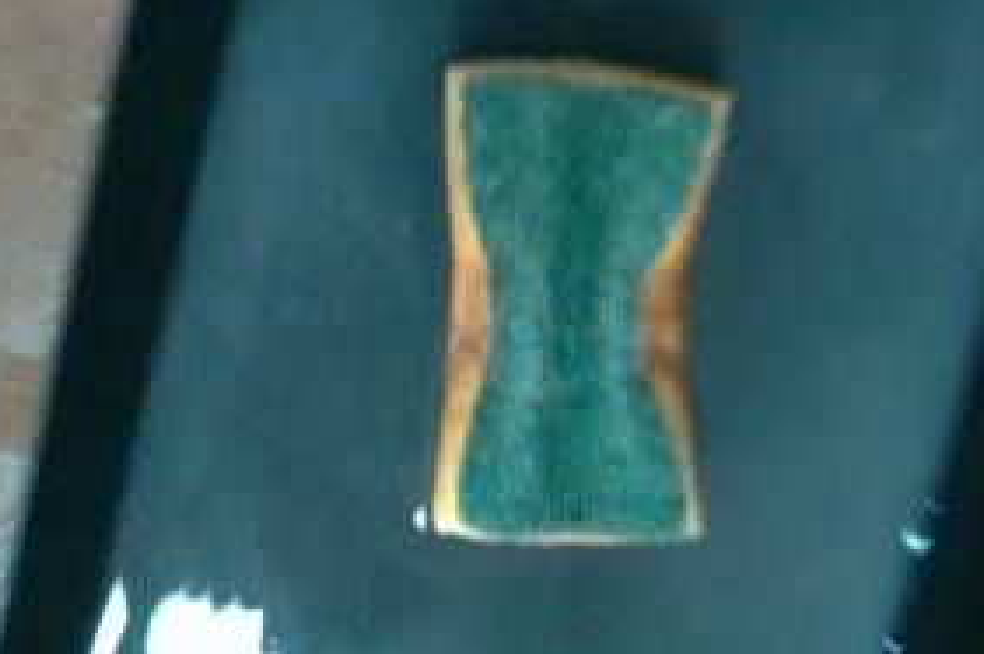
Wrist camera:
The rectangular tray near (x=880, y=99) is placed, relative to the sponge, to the right in this shot.
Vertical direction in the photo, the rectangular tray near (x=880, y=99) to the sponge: down.
